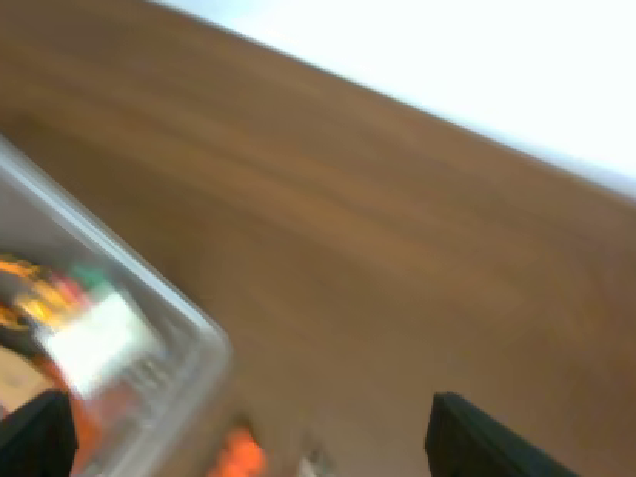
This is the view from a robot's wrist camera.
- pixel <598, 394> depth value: 41.7 cm
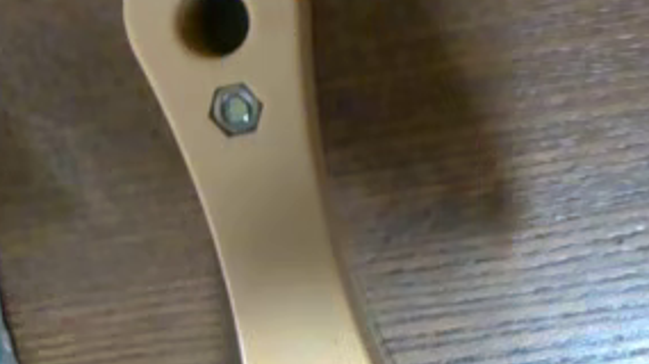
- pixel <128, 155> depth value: 12.8 cm
